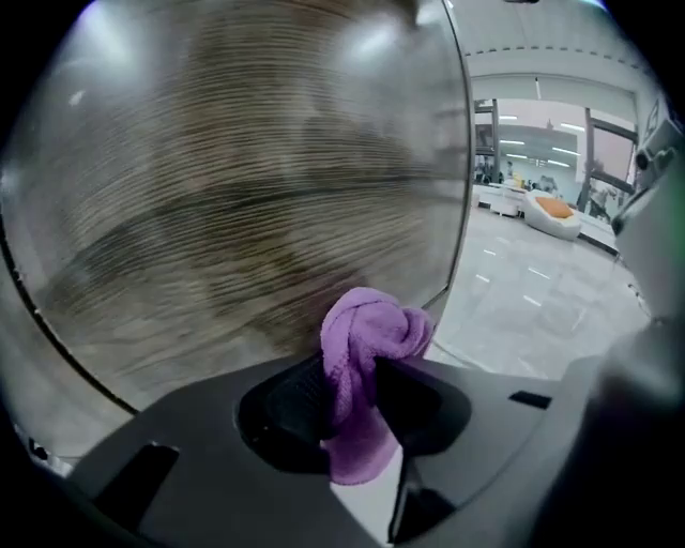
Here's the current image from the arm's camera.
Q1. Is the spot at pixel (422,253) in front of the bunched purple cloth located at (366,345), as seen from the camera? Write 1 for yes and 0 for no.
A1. 0

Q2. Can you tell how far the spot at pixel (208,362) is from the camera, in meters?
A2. Maybe 0.068 m.

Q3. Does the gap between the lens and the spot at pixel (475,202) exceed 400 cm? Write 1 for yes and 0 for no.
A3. 0

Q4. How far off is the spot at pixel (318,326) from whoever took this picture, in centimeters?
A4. Somewhere near 10.3 cm.

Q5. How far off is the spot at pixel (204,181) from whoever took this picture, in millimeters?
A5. I'd say 45 mm.

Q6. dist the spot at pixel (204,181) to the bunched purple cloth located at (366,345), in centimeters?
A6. It comes to 10.6 cm.

